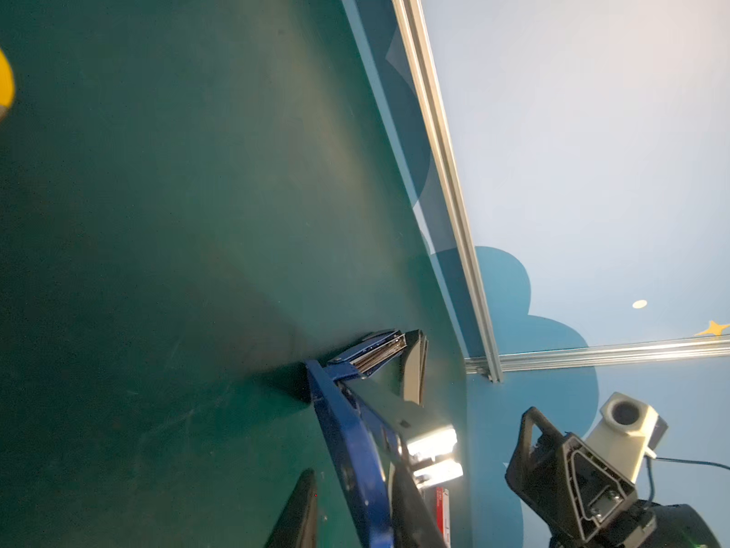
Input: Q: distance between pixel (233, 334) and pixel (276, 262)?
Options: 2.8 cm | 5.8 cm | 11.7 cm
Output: 5.8 cm
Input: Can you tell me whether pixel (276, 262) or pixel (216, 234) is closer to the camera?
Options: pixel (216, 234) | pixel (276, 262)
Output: pixel (216, 234)
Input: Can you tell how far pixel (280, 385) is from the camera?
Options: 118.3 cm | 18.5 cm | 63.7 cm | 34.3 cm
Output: 18.5 cm
